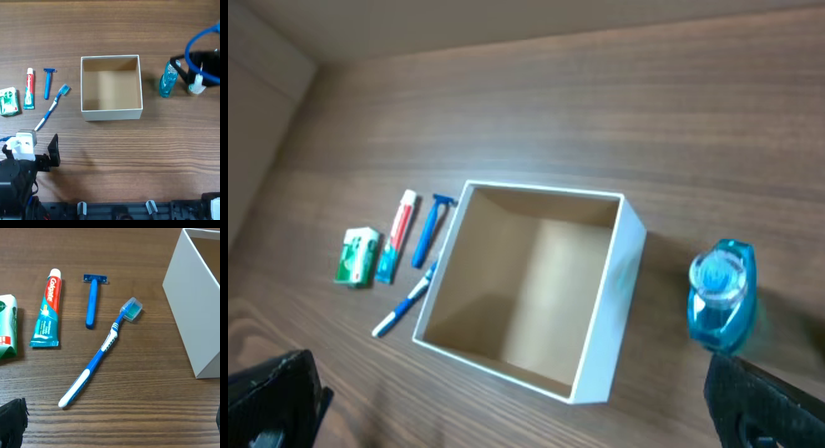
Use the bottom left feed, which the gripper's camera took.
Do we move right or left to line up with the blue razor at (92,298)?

left

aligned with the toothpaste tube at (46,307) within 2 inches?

no

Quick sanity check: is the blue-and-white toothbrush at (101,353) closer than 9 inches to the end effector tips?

yes

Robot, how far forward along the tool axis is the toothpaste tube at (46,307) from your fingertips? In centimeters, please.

18.9 centimeters

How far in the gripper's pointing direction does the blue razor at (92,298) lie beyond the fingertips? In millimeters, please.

224 millimeters

